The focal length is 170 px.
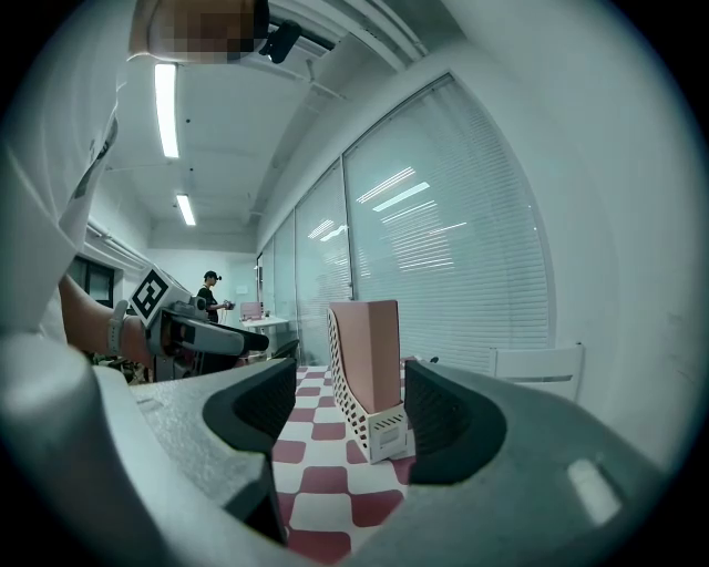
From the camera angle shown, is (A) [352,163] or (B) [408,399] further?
(A) [352,163]

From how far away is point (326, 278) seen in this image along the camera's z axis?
1643mm

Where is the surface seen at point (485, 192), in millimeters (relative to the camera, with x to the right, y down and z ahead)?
(592, -388, 574)

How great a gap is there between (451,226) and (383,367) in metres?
0.737

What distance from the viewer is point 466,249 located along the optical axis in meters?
0.660

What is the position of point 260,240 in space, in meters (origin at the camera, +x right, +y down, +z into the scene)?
(-2.285, -0.990, 3.888)

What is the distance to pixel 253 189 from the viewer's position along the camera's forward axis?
2.993m

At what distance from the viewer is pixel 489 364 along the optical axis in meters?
0.491

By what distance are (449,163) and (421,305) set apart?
2.497ft

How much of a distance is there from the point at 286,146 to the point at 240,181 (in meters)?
1.180

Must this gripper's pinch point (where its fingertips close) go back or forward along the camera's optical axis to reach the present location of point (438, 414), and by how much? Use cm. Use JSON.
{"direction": "back", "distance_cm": 5.3}

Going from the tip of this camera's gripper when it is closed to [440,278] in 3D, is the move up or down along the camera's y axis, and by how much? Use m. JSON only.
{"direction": "up", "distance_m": 0.060}

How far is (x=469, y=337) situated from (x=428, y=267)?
0.389 metres

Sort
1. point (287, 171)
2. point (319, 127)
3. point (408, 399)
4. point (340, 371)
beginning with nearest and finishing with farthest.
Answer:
point (408, 399) → point (340, 371) → point (319, 127) → point (287, 171)

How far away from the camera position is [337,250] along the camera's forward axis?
148.8cm

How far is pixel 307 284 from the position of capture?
1.980m

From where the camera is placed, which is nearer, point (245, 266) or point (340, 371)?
point (340, 371)

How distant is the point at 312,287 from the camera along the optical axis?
1870 mm

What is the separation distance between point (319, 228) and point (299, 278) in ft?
2.488

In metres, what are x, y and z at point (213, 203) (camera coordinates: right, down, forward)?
(-3.092, -1.722, 2.937)

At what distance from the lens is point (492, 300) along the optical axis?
57.2 centimetres

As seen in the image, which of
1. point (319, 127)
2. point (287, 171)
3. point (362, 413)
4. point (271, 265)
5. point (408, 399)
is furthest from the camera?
point (271, 265)

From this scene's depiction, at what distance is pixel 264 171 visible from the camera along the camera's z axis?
2.619 metres

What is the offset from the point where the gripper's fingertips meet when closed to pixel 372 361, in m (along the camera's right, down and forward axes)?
(0.042, 0.081, 0.152)

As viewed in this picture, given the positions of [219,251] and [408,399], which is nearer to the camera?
[408,399]

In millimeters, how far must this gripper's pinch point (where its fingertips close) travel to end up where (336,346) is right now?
325

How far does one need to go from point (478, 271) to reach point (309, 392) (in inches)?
32.48
